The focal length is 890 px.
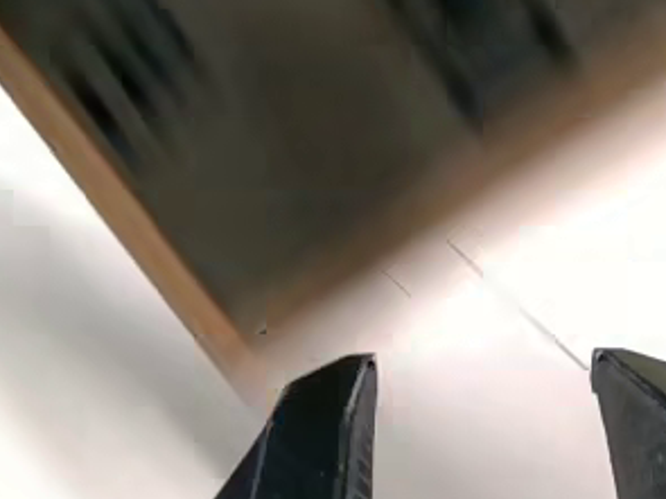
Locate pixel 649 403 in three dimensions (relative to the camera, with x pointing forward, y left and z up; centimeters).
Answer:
(8.0, -2.9, -1.4)

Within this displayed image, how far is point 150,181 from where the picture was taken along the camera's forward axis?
0.552 feet

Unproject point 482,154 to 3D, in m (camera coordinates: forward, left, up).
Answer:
(0.146, -0.025, 0.016)

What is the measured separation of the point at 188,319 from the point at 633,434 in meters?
0.108

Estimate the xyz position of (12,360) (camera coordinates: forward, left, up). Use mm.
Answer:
(295, 104, -36)

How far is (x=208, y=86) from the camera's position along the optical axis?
15.8 cm

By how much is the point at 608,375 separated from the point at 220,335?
0.311ft

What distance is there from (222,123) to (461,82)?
43 mm

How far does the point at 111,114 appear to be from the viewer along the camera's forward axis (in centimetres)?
16.6

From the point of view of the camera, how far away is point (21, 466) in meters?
0.265

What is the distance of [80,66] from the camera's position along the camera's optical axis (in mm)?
164

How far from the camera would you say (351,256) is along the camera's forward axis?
0.161 meters

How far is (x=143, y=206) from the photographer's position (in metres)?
0.170

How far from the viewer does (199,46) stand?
155 millimetres

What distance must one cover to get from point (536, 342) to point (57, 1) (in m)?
0.194

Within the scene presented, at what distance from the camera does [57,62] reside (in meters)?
0.165
